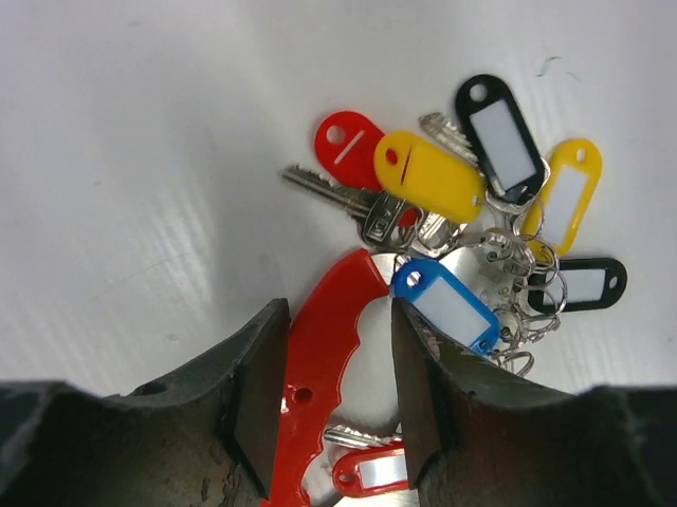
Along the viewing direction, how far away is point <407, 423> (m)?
around 0.116 m
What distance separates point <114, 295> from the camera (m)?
around 0.139 m
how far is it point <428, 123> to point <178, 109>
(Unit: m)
around 0.084 m
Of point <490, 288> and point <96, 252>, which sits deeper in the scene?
point <490, 288>
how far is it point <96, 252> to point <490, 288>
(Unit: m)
around 0.143 m
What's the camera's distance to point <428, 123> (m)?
around 0.145 m
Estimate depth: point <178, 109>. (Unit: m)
around 0.130 m
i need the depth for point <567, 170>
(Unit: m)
around 0.158 m
